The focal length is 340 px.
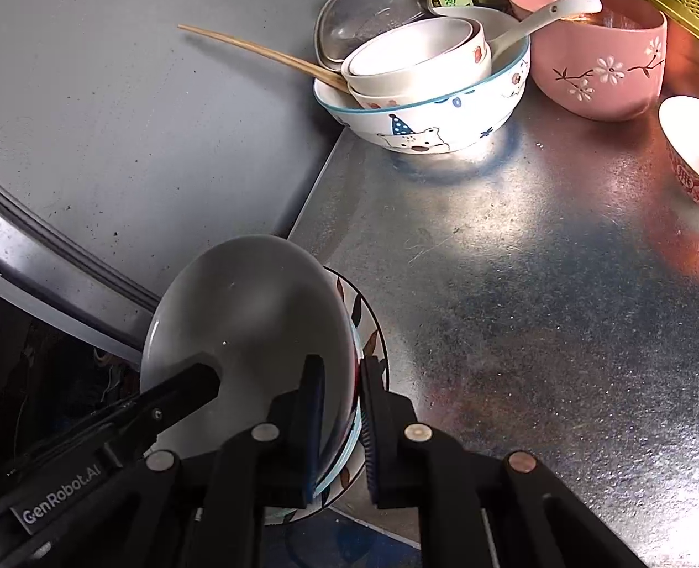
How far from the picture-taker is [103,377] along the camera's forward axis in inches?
66.18

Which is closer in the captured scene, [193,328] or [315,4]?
[193,328]

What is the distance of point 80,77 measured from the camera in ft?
0.552

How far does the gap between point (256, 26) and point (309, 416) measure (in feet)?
1.329

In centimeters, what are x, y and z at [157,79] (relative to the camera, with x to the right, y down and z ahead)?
(-17.0, -18.5, 22.7)

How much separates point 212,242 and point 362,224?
149 mm

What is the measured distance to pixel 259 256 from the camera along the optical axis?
0.432ft

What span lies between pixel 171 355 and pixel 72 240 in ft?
0.531

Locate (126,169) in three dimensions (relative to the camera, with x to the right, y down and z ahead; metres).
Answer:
(-0.186, -0.097, 0.228)

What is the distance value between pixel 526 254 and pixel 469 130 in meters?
0.099

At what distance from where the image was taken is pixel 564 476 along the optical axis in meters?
0.141

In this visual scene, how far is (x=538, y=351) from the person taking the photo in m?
0.183

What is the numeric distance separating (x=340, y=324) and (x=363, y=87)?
20.8cm

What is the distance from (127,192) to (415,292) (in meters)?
0.248

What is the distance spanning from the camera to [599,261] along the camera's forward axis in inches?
7.31

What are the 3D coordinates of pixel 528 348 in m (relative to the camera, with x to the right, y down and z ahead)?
(0.111, 0.040, 0.187)

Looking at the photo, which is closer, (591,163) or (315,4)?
(591,163)

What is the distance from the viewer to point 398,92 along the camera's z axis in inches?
8.55

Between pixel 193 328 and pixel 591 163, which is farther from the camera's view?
pixel 591 163

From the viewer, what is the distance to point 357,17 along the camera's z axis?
0.254 metres

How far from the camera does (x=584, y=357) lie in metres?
0.167

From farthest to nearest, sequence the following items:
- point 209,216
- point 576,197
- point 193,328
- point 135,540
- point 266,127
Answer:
point 266,127 > point 209,216 > point 576,197 > point 193,328 > point 135,540

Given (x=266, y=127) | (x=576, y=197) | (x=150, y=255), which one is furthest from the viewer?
(x=266, y=127)
